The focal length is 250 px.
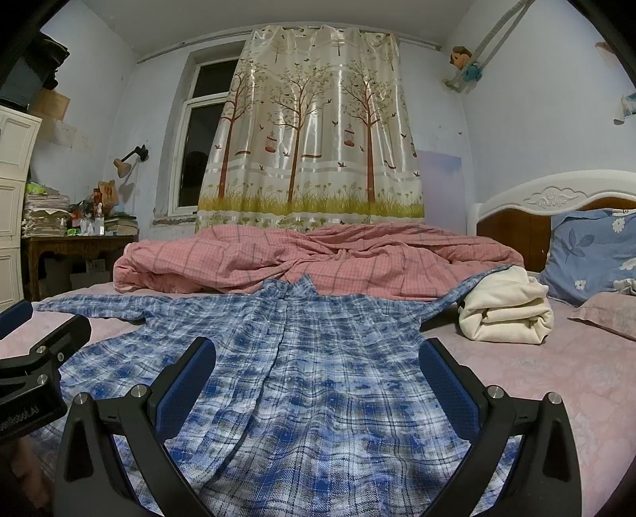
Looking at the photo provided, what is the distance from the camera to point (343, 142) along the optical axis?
1.27 meters

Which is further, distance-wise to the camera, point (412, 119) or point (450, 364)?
point (412, 119)

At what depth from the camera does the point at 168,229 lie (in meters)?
1.45

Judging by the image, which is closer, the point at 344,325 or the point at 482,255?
the point at 344,325

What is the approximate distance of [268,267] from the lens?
85.0cm

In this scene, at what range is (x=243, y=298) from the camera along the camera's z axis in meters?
0.65

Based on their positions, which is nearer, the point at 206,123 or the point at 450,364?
the point at 450,364

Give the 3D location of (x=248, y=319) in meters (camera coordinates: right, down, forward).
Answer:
(-0.149, 0.110, 0.502)

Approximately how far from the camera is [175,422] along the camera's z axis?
6.1 cm

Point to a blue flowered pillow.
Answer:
(588, 251)

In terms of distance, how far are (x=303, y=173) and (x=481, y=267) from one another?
1.06 meters

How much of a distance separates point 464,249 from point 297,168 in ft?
3.36

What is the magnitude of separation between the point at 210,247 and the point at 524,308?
0.89 metres

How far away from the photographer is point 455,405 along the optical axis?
6.9cm

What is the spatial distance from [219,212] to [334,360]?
4.030ft

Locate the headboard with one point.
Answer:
(557,199)

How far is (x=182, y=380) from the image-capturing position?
0.07 meters

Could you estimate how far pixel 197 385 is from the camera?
83 millimetres

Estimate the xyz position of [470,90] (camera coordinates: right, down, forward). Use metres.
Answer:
(1.165, -1.349, 1.216)

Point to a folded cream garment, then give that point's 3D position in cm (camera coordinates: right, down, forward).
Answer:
(505, 310), at (36.0, 8.2, 36.4)
